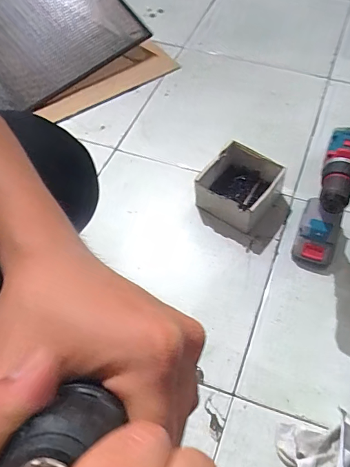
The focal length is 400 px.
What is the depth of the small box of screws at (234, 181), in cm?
77.5
